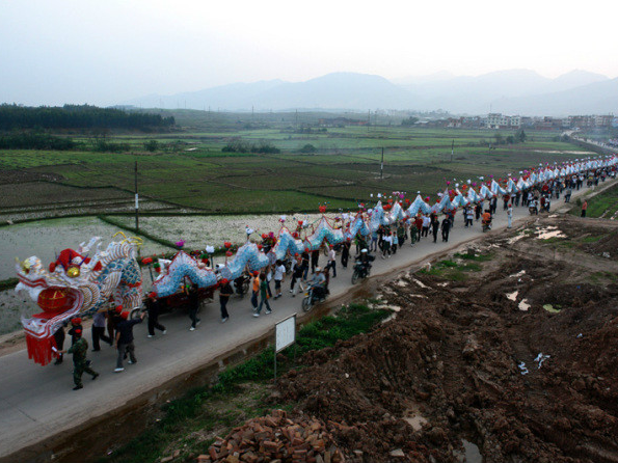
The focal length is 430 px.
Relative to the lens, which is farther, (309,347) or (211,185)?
(211,185)

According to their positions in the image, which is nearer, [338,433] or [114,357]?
[338,433]

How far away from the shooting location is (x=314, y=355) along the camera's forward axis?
9570 millimetres

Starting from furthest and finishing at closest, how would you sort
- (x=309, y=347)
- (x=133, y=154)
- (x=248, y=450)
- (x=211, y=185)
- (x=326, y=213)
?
(x=133, y=154) → (x=211, y=185) → (x=326, y=213) → (x=309, y=347) → (x=248, y=450)

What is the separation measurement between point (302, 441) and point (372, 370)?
3.09m

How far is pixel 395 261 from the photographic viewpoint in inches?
669

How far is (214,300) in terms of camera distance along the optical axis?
1299 cm

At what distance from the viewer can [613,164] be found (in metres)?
44.3

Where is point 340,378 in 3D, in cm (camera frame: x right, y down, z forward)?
(60, 281, 821)

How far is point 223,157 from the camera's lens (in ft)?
183

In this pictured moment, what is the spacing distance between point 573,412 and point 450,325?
3.87m

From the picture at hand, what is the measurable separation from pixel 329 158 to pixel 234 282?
151 ft

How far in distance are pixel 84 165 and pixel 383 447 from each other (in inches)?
1744

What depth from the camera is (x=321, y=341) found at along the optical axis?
10305 millimetres

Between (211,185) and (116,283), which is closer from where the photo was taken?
(116,283)

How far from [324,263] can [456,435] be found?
31.1 feet

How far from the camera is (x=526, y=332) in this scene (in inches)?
432

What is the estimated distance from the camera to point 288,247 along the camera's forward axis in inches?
530

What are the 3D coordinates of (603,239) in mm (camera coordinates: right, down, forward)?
(12695, 336, 18499)

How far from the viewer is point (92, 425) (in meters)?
7.50

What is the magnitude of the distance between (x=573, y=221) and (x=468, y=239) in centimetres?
743

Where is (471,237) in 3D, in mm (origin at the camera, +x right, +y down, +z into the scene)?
(7911, 280, 20978)

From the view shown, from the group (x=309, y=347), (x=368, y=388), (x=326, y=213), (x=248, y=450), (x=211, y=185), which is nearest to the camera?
(x=248, y=450)
